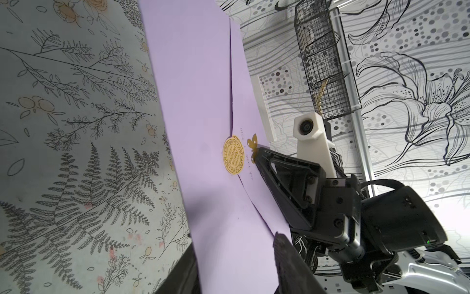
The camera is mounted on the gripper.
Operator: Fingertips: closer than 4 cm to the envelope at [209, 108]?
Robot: No.
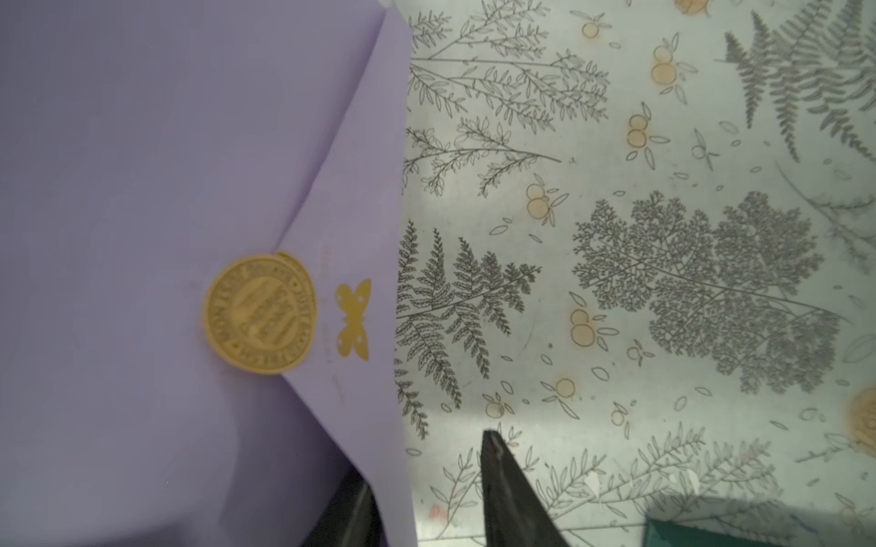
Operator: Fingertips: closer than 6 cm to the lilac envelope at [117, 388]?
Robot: No.
